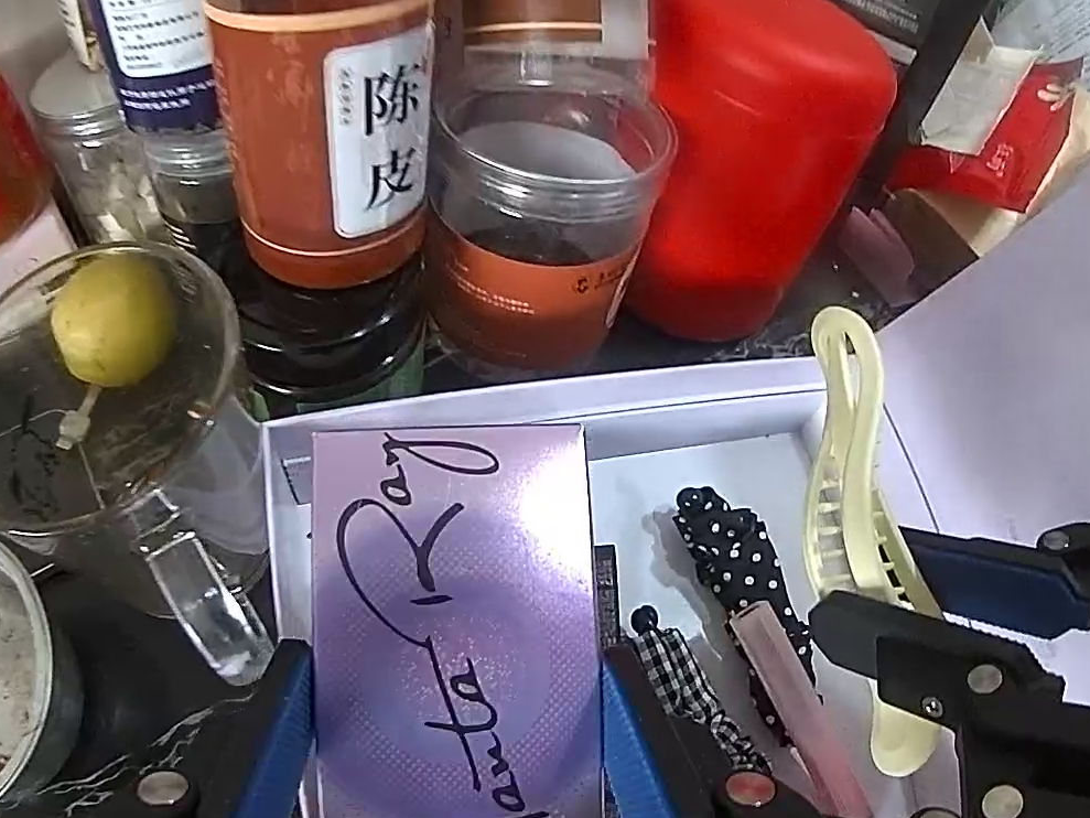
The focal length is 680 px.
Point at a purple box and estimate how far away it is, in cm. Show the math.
Position in the image: (454, 628)
Endpoints: (315, 675), (598, 666)
Apparent size = sqrt((598 - 315)^2 + (675 - 666)^2) = 283 px
Physical size ≈ 4.8 cm
Distance from the camera = focal length * physical size / apparent size = 680 * 4.8 / 283 = 11.5 cm
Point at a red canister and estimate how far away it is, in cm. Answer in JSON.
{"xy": [773, 86], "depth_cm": 17.3}
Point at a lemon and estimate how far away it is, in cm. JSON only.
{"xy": [111, 320], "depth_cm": 22.5}
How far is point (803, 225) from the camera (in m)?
0.229
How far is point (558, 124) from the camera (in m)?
0.181
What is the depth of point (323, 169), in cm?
15.5
